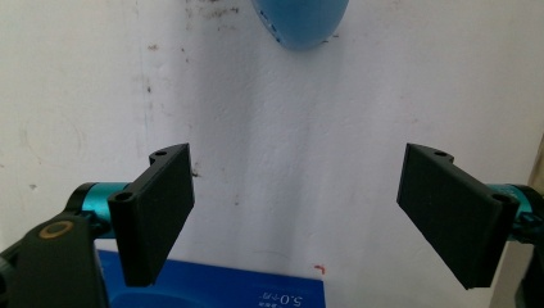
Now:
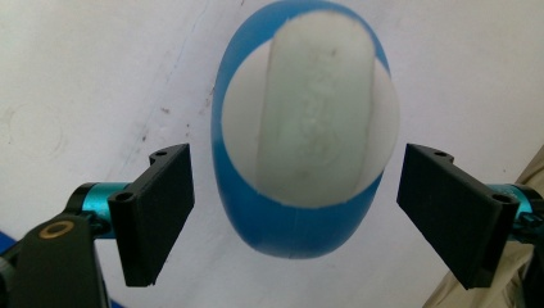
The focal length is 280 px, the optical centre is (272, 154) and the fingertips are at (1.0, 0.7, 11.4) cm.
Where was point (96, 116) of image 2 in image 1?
[94, 92]
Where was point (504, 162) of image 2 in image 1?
out of view
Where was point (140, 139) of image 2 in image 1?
[146, 92]
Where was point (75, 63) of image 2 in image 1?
[45, 50]
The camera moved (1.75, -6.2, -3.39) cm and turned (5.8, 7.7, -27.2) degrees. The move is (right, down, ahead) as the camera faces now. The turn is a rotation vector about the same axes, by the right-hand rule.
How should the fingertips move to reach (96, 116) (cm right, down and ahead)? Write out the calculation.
In image 1: (94, 92)
Lens distortion: small
Without the rotation = (94, 92) rotated by (-5.8, -7.7, 27.2) degrees = (91, 29)
Parallax in y = 29 − 116 = -87 px
Pixels from centre = 29 − 154 = -125 px
Depth = (focal length × move down − pixels from centre × move ahead) ÷ parallax = (280 × (-6.2) − (-125) × (-3.39)) ÷ (-87) = (-1736 − 423.75) ÷ (-87) = -2159.75 ÷ (-87) = 24.8 cm
Right of the camera = (x − centre x) × depth ÷ focal length = (96 − 272) × 24.8 ÷ 280 = -15.6 cm
Down from the camera = (y − centre y) × depth ÷ focal length = (116 − 154) × 24.8 ÷ 280 = -3.4 cm
Offset = (right, down, depth) − fingertips = (-15.6, -3.4, 24.8) − (1.0, 0.7, 11.4) = (-16.6, -4.1, 13.4) cm
Would closing now pinch that exact spot? no
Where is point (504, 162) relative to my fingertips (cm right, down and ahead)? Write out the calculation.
In image 1: out of view, so can't triangulate
Depth by eye ≈ 23.4 cm
Right of the camera ≈ 19.7 cm
Down from the camera ≈ 0.7 cm
Offset = (right, down, depth) − fingertips = (19.7, 0.7, 23.4) − (1.0, 0.7, 11.4) = (18.7, 0.0, 12.0) cm
Would closing now pinch that exact spot? no
